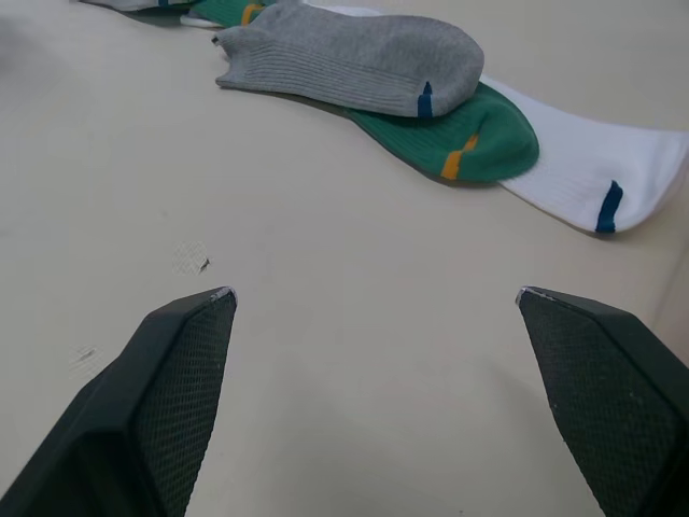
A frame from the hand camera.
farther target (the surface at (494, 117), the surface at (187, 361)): the surface at (494, 117)
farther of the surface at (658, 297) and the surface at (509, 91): the surface at (509, 91)
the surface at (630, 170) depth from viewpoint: 21 centimeters
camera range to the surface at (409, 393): 14 centimeters
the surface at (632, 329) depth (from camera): 7 centimeters
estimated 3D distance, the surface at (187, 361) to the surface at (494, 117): 21 centimeters
